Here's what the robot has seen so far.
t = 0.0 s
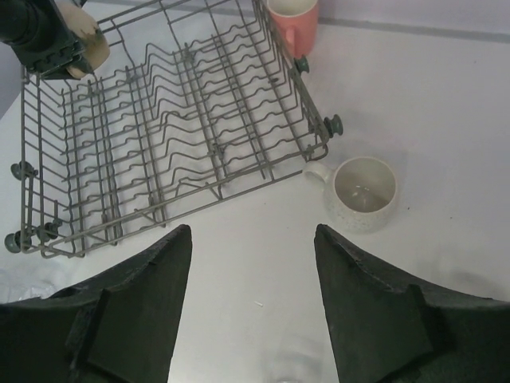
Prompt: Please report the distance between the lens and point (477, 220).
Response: 421 millimetres

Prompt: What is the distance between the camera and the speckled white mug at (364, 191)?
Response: 455 millimetres

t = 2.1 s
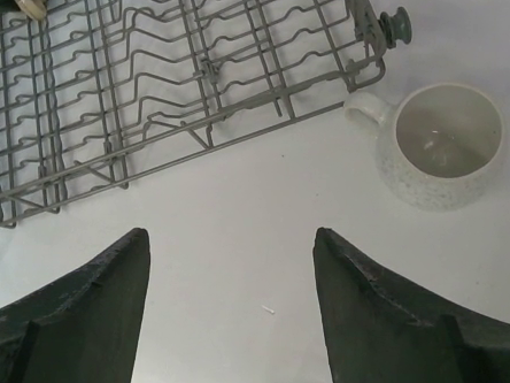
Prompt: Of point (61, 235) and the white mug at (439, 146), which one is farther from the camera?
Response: Point (61, 235)

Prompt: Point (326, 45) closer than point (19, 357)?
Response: No

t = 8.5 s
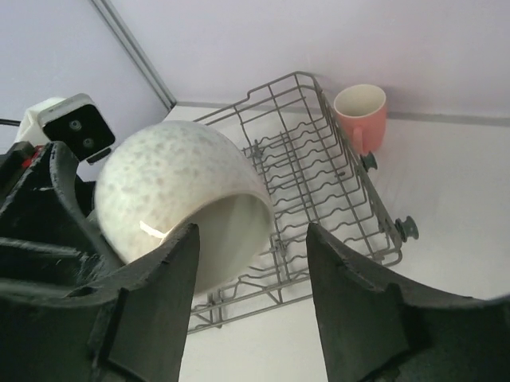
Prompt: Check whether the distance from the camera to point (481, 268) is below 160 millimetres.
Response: No

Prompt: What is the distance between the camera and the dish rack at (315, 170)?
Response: 581 millimetres

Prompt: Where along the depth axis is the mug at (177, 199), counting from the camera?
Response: 145 millimetres

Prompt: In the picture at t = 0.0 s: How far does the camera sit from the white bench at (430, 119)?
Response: 490 millimetres

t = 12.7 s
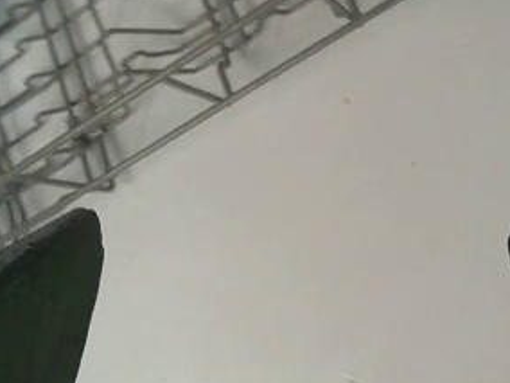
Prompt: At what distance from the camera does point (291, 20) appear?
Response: 397 millimetres

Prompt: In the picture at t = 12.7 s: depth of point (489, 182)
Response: 337 millimetres

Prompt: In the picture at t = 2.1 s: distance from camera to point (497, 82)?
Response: 414 millimetres

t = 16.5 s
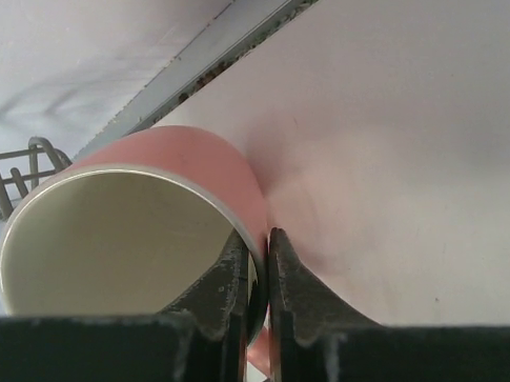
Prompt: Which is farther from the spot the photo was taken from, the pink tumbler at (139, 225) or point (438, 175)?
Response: The pink tumbler at (139, 225)

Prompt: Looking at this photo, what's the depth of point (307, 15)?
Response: 159 millimetres

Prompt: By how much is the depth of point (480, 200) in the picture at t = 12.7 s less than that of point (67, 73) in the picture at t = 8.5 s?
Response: 374 millimetres

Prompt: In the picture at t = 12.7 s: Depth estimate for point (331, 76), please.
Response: 382 millimetres

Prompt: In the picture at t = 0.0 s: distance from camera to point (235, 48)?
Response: 612 millimetres

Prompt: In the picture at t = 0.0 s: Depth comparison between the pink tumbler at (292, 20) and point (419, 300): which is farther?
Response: The pink tumbler at (292, 20)

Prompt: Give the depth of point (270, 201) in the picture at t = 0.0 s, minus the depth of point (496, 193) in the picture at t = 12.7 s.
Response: 146 millimetres

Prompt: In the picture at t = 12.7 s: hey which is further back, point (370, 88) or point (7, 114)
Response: Point (7, 114)

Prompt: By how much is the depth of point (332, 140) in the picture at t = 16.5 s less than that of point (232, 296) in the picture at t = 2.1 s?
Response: 252 millimetres

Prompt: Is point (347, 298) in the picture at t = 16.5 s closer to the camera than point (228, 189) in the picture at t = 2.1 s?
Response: Yes

